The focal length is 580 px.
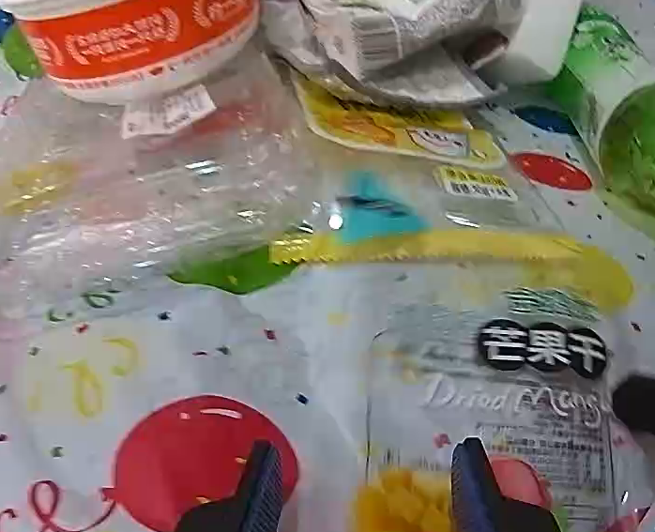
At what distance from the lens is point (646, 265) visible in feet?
0.697

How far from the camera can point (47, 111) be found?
300 mm

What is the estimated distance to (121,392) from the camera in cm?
14.9

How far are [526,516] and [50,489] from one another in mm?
114

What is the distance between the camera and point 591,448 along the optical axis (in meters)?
0.147

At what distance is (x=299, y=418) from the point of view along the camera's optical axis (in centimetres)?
15.1

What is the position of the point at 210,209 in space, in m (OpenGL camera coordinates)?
(-0.042, 0.020, -0.205)

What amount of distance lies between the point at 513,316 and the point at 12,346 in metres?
0.159

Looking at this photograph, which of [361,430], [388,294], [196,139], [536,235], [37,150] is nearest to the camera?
[361,430]

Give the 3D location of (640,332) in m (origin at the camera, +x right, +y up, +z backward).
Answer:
(0.110, -0.022, -0.181)

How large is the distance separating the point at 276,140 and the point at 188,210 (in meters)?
0.047

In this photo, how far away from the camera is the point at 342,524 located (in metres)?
0.135

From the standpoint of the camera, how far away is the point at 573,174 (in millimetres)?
264

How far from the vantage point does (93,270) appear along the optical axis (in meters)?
0.185

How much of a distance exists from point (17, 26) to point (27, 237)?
0.197m

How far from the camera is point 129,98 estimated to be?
0.252 meters

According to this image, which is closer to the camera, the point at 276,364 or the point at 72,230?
the point at 276,364

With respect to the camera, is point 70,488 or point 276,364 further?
point 276,364

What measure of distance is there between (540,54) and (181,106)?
0.190 meters

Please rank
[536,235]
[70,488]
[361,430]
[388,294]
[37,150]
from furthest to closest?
[37,150]
[536,235]
[388,294]
[361,430]
[70,488]

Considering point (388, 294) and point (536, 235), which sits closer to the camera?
point (388, 294)

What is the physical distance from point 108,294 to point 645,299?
19.2cm

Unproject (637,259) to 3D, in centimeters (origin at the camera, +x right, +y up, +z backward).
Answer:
(12.7, 0.5, -21.4)
